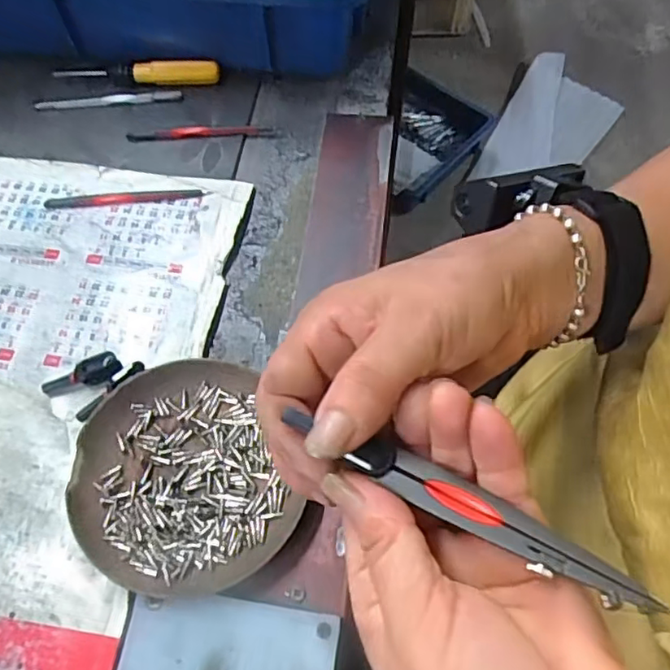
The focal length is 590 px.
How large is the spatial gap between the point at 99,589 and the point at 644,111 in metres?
1.753

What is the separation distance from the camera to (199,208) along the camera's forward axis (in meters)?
0.390

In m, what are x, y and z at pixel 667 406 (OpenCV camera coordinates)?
(0.124, 0.027, 0.221)

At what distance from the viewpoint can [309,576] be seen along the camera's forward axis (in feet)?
0.918

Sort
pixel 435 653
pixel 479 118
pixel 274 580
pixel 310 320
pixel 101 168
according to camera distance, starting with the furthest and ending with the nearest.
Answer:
pixel 479 118 > pixel 101 168 > pixel 274 580 > pixel 310 320 > pixel 435 653

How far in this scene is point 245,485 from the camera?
296 mm

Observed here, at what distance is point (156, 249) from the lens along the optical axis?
0.376m

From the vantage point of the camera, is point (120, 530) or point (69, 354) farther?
point (69, 354)

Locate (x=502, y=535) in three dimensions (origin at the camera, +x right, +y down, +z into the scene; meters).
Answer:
(0.053, 0.063, 0.187)

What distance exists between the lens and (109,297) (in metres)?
0.360

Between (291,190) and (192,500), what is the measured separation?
214 mm

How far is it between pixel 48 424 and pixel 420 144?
3.550ft

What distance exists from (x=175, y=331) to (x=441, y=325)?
195mm

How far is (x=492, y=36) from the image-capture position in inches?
60.50

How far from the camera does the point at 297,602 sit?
27.2cm

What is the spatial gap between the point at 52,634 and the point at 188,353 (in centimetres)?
15.1

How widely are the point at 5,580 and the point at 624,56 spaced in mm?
1701

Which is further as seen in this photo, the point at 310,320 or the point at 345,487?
the point at 310,320

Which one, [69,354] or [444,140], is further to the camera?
[444,140]

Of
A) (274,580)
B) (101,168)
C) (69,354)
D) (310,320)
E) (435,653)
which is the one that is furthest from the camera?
(101,168)

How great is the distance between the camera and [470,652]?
0.160m

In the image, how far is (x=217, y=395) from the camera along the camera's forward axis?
0.316 metres

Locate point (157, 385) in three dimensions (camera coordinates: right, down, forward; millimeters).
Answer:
(-96, 27, 318)
